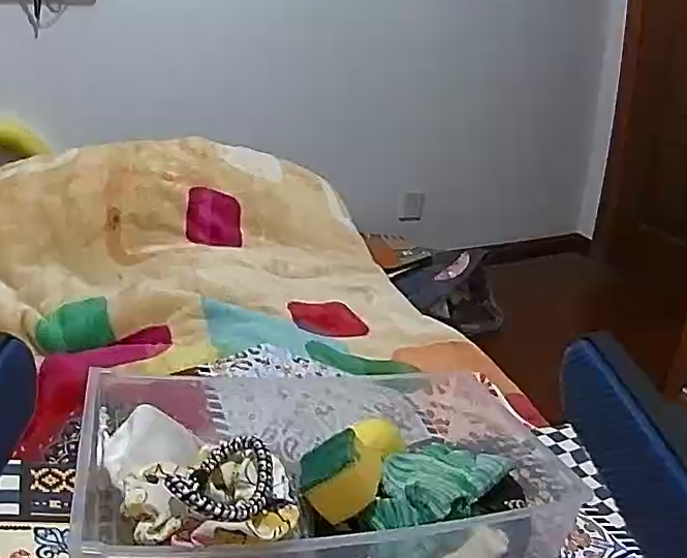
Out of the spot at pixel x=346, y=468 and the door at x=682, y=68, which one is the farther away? the door at x=682, y=68
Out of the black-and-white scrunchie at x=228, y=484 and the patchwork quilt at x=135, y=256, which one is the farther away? the patchwork quilt
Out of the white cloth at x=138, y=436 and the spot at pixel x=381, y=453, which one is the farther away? the spot at pixel x=381, y=453
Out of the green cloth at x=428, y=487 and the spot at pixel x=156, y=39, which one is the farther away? the spot at pixel x=156, y=39
